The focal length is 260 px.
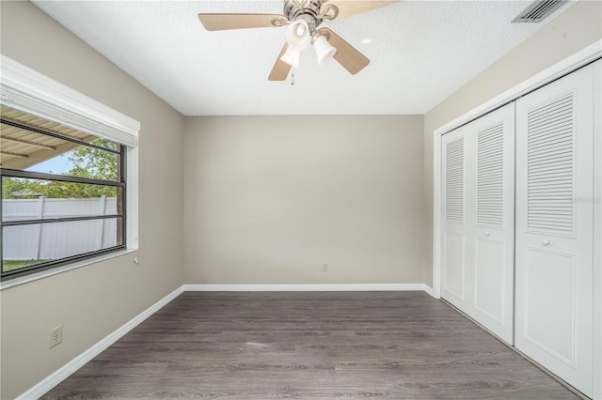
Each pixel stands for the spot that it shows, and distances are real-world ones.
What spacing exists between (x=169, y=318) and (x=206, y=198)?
1.60 meters

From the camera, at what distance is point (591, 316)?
165 cm

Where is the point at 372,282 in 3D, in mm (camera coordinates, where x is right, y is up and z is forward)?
(1010, -1171, 3736)

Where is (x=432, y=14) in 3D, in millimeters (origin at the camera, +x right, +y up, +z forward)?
(877, 1241, 1755)

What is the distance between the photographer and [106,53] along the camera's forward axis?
217 centimetres

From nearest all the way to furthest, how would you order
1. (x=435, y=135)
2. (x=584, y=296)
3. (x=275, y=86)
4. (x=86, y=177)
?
1. (x=584, y=296)
2. (x=86, y=177)
3. (x=275, y=86)
4. (x=435, y=135)

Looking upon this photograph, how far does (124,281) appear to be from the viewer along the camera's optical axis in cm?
250

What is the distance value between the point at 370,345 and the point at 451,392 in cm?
68

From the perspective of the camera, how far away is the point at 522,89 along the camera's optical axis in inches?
82.2

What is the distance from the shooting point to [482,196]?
2.63m

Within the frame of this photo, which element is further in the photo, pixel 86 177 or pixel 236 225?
pixel 236 225

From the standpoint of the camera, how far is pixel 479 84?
102 inches

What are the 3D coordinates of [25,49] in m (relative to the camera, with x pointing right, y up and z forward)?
(-1.68, 0.92, 1.61)

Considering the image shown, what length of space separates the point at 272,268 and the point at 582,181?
3224 millimetres

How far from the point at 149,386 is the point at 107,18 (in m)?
2.53

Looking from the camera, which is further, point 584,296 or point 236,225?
point 236,225

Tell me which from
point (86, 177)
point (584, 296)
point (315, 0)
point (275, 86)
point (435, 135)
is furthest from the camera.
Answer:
point (435, 135)

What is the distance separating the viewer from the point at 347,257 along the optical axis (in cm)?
374

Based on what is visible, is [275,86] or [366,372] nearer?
[366,372]

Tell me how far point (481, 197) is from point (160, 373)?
3.22m

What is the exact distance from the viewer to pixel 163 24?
5.99 ft

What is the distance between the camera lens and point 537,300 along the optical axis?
2.02 m

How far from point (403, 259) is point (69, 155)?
3.87 m
